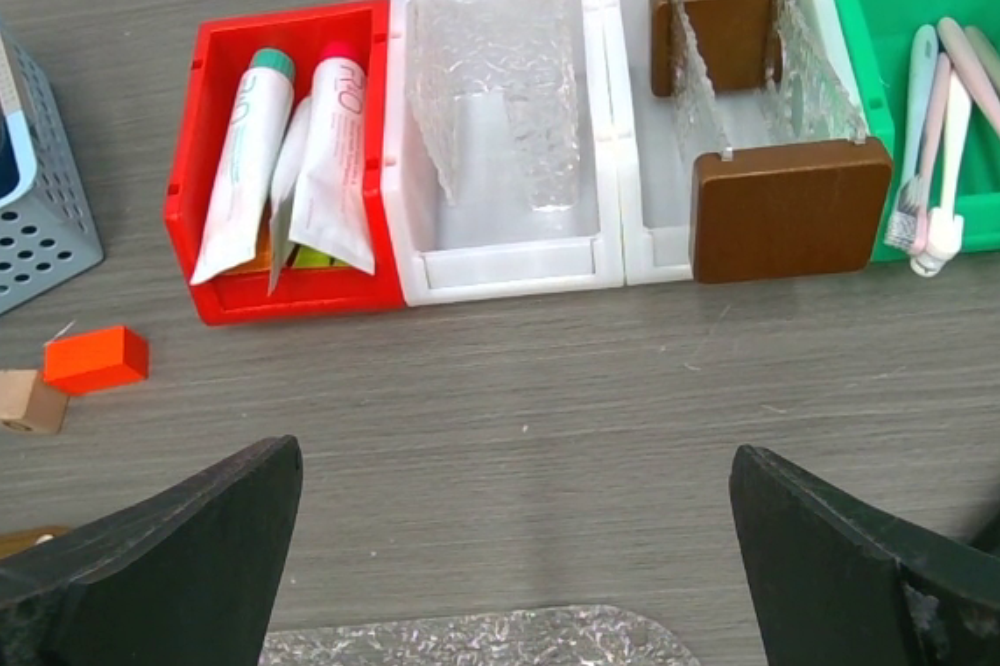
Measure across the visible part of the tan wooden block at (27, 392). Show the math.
True size ≈ 3.6 cm
Opposite edges: (18, 431), (33, 369)
Size in pixels = sqrt((33 - 18)^2 + (431 - 369)^2) = 64 px
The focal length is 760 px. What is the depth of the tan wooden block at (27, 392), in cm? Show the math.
Depth = focal length * true size / size in pixels = 760 * 3.6 / 64 = 42.8 cm
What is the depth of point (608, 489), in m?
0.392
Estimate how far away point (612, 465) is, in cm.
39.7
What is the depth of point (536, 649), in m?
0.366
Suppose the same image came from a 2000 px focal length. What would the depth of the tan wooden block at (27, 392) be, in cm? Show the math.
Depth = focal length * true size / size in pixels = 2000 * 3.6 / 64 = 112.5 cm
